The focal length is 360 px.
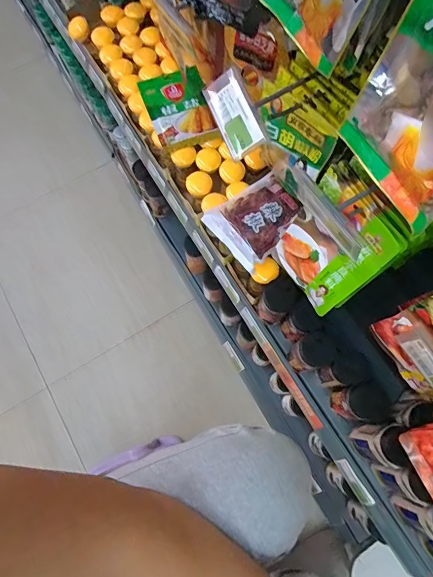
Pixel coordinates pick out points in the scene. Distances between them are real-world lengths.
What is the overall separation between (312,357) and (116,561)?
15.79 inches

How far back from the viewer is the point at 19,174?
4.044 feet

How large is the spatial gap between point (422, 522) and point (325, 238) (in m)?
0.427

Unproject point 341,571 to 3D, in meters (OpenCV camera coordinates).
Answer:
(0.296, 0.670, 0.851)

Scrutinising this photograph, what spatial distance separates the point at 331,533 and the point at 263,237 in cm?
78.7

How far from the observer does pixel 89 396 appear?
1106 mm

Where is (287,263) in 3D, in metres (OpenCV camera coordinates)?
(0.104, -0.037, 0.527)

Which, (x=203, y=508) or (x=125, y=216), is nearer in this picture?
(x=203, y=508)

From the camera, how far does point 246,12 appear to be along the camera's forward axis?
407 mm

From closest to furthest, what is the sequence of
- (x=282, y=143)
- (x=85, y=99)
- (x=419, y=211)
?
1. (x=419, y=211)
2. (x=282, y=143)
3. (x=85, y=99)

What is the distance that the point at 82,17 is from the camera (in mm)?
737

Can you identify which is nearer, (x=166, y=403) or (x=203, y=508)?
(x=203, y=508)

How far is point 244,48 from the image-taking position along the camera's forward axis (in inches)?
21.80

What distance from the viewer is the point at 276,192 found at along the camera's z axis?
61.7 centimetres

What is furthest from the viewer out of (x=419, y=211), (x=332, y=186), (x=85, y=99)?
(x=85, y=99)

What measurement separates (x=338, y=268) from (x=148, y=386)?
0.834 metres

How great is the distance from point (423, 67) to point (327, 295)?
28.6cm

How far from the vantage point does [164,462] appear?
1.336ft

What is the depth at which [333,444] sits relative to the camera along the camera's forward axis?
0.643m

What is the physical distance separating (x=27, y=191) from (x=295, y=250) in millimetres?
1135

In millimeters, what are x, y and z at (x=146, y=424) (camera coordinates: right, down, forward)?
(-217, 421, 1112)

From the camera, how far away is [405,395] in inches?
21.72

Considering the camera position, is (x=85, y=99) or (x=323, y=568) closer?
(x=323, y=568)
